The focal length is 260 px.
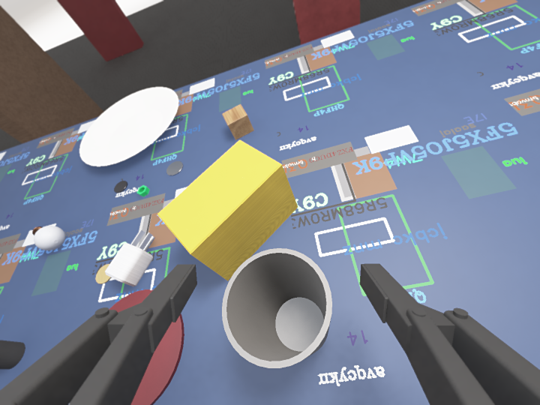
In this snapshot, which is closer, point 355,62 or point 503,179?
point 503,179

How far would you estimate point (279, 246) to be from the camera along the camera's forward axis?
0.840ft

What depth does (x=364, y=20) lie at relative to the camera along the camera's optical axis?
6.351ft

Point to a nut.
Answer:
(143, 190)

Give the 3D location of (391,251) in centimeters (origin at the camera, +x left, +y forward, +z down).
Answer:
(-10.3, 22.3, 4.2)

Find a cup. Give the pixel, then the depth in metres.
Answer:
(277, 308), 0.217 metres

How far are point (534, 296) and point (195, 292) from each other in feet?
0.87

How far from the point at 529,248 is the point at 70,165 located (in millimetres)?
600

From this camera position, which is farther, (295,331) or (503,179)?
(503,179)

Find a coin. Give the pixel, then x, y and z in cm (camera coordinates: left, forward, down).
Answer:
(102, 276), at (18.8, 29.6, 8.3)

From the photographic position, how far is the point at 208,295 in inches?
9.82

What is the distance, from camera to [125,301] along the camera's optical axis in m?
0.27

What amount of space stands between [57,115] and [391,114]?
1732 mm

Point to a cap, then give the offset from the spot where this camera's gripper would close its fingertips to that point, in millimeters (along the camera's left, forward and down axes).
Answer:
(10, 353), offset (262, 116, 111)

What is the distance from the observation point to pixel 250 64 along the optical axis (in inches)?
18.09

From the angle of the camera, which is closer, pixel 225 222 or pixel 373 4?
pixel 225 222

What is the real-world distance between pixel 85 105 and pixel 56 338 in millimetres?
1784

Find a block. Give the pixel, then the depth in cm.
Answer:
[231, 208], 20.7 cm

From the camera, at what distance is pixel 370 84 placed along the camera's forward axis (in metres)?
0.34

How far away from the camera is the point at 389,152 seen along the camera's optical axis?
0.28 meters

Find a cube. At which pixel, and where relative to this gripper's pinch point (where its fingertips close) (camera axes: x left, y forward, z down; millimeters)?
(238, 121), offset (45, 194, -144)

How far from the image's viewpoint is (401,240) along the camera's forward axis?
22.6 cm

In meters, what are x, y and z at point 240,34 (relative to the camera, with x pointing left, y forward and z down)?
(0.271, 2.409, -1.531)
